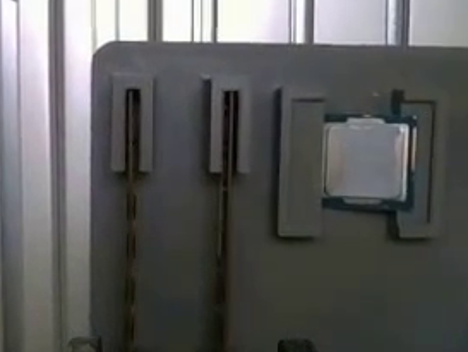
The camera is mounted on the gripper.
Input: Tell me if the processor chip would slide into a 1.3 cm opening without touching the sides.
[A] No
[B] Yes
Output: A
